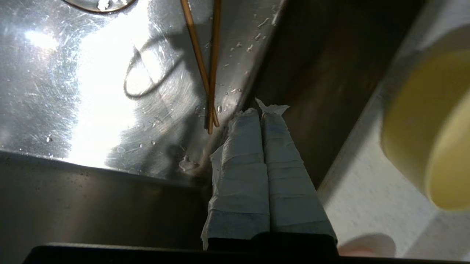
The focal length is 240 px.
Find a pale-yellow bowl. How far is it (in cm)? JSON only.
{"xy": [429, 128], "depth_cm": 15.0}
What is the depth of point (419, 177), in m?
0.159
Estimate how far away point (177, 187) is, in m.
0.371
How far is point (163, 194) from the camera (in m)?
0.350
